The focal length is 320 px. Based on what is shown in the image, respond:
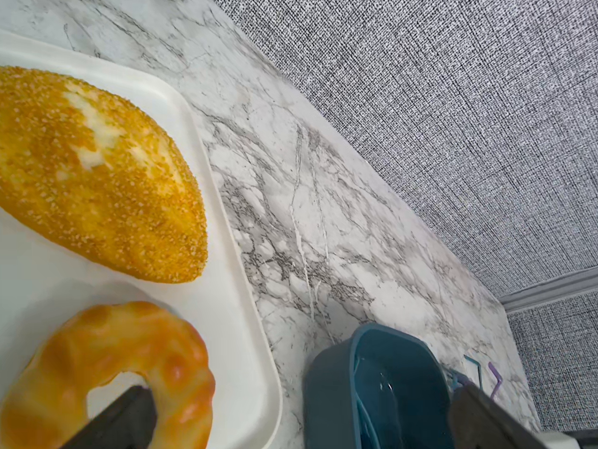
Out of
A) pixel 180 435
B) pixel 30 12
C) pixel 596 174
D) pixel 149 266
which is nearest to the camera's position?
pixel 180 435

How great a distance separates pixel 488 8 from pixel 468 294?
497 millimetres

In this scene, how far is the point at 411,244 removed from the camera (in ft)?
1.907

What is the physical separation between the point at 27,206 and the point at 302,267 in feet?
0.781

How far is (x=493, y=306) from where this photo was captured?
780mm

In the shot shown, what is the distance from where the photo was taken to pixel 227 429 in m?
0.218

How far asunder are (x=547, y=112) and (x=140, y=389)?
68.9 centimetres

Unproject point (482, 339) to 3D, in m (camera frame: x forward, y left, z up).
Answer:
(0.634, -0.367, -0.214)

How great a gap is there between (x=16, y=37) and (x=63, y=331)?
0.195m

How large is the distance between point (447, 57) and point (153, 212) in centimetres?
50.8

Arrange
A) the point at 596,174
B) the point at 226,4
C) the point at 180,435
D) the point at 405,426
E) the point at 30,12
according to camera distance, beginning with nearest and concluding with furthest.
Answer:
the point at 180,435
the point at 30,12
the point at 405,426
the point at 226,4
the point at 596,174

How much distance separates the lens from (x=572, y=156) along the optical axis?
0.588 m

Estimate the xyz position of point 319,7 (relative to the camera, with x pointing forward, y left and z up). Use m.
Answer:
(0.464, -0.031, 0.300)

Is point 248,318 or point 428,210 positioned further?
point 428,210

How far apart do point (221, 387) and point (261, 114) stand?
0.306 m

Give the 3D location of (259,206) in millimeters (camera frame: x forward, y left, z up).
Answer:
(337, 41, 18)

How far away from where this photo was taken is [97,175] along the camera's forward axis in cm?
17.3

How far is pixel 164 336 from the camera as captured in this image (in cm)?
19.0

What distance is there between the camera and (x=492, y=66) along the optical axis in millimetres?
502

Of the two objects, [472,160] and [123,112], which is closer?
[123,112]

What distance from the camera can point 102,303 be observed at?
0.195 m

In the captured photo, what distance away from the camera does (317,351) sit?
0.311 m

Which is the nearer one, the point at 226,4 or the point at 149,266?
the point at 149,266
